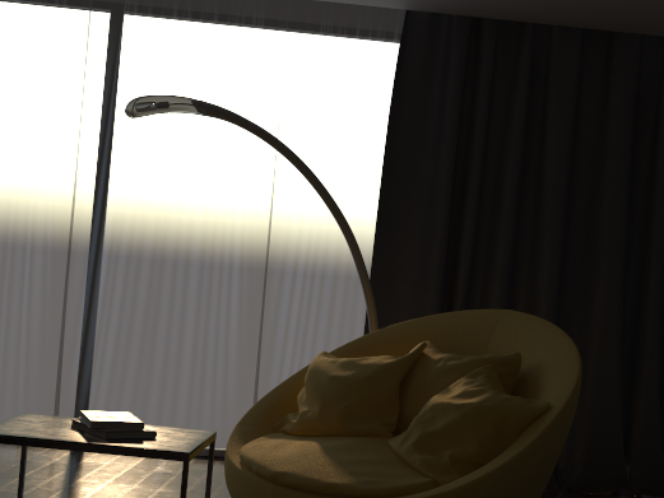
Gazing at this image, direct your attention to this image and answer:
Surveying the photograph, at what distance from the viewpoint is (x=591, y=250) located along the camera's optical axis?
6067 millimetres

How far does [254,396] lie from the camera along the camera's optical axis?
20.7 feet

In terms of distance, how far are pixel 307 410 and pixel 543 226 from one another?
209 cm

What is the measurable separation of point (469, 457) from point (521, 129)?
262 cm

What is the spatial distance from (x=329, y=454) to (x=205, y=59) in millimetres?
2943

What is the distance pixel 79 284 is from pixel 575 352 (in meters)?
3.18

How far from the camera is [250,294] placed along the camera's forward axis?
631 centimetres

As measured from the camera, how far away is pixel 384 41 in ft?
21.0

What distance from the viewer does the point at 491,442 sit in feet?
12.6

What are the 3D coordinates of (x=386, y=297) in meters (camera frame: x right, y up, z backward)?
(0.29, -0.26, -5.99)

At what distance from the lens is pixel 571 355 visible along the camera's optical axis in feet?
13.5

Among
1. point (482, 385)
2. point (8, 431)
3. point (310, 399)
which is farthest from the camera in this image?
point (310, 399)

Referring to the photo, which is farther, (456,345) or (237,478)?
(456,345)

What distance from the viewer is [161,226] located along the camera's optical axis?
631 cm

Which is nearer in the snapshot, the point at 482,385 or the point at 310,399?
the point at 482,385

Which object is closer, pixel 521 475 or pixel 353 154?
pixel 521 475

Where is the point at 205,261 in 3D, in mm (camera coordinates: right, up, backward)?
(-709, -73, -6331)

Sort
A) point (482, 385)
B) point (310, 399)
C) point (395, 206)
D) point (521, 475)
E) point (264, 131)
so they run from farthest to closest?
point (395, 206), point (264, 131), point (310, 399), point (482, 385), point (521, 475)

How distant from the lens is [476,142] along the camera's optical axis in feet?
19.7

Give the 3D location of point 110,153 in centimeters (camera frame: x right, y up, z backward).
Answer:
(-122, 53, -624)

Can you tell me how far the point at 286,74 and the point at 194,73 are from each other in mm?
517

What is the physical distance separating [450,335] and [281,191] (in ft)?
6.15

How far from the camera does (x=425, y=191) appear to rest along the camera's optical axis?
6.02 m
